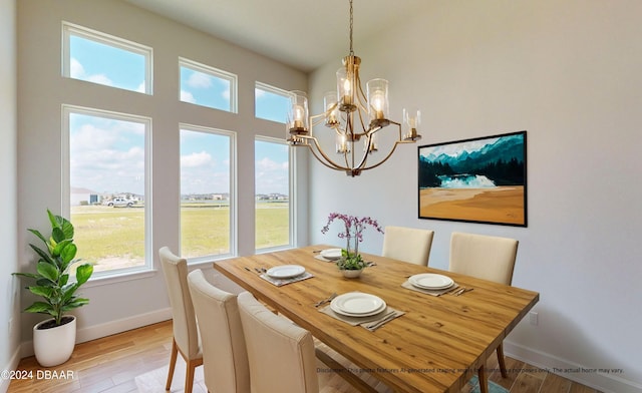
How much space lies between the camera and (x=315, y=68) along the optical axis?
4285mm

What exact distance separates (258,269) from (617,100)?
9.36 ft

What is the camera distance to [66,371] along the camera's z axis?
2148mm

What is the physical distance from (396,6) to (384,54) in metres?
0.53

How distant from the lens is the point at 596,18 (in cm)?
194

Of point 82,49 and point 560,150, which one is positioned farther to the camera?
point 82,49

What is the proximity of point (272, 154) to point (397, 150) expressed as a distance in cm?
194

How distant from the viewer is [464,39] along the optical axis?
2617mm

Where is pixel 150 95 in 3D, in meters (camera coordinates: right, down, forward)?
(-1.91, -1.13, 2.98)

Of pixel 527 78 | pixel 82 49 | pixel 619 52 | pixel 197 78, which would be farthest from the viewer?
pixel 197 78

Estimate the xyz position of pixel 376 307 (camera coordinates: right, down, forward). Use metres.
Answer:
(0.27, 0.54, 1.29)

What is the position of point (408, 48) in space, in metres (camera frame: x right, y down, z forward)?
(1.02, -1.72, 3.08)

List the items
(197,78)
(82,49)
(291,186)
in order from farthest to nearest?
(291,186)
(197,78)
(82,49)

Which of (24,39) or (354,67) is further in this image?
(24,39)

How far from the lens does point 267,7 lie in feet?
9.41

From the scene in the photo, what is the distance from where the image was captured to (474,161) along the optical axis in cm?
254

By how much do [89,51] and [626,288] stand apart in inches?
199

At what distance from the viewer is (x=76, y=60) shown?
2645mm

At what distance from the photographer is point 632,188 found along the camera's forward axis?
5.96ft

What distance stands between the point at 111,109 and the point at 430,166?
341 centimetres

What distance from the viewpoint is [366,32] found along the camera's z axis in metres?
3.36

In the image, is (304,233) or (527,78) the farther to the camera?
(304,233)

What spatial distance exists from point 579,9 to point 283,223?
3.90 metres
